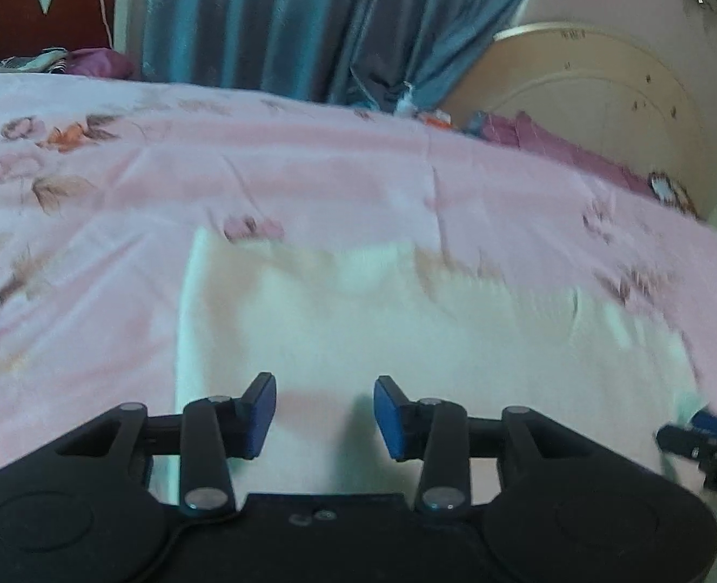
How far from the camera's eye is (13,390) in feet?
0.426

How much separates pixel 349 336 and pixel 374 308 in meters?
0.027

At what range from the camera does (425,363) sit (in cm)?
20.8

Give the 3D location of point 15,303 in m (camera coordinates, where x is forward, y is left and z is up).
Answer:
(0.159, 0.185, -0.007)

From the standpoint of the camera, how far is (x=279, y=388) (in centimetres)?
17.4

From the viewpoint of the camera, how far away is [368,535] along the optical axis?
0.175 feet

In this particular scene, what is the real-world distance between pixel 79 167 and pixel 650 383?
0.465 metres

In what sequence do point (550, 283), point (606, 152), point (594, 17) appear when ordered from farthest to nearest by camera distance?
point (606, 152)
point (594, 17)
point (550, 283)

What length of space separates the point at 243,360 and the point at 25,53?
179.7 cm

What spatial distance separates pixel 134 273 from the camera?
19.9cm

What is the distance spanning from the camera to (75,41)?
102.1cm

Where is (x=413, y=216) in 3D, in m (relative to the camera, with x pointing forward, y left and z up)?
(0.305, -0.042, 0.057)

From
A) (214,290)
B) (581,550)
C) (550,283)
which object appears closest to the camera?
(581,550)

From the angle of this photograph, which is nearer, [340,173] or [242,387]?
[242,387]

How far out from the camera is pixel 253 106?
1.179 ft

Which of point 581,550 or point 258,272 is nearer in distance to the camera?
point 581,550

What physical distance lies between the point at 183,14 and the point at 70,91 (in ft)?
3.540

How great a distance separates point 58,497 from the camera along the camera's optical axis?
4.7 centimetres

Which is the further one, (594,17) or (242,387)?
(594,17)

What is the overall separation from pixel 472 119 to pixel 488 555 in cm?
163.5

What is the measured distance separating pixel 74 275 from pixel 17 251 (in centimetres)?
5.3

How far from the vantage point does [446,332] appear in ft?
0.747

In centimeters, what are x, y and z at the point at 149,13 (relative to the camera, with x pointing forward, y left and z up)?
(102.4, 71.9, 99.0)
